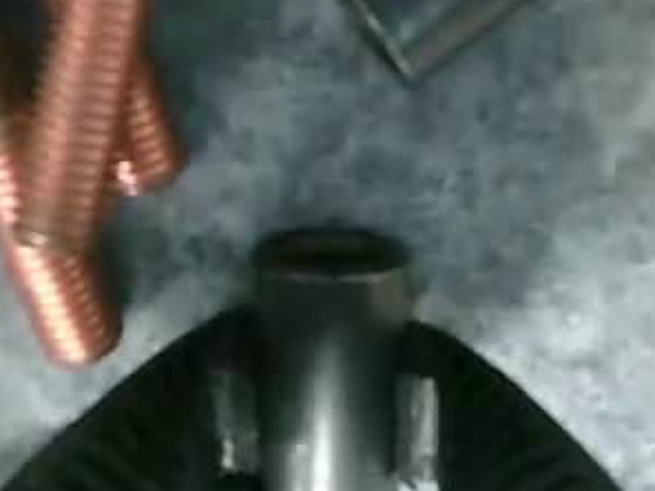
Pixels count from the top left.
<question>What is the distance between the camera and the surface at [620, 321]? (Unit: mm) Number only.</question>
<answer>126</answer>
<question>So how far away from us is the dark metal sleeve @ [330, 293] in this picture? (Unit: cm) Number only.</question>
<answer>10.8</answer>
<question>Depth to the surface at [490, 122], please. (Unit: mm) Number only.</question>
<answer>117</answer>
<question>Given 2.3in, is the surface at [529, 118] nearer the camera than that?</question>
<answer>no</answer>
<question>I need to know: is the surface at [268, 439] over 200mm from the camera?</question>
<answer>no</answer>
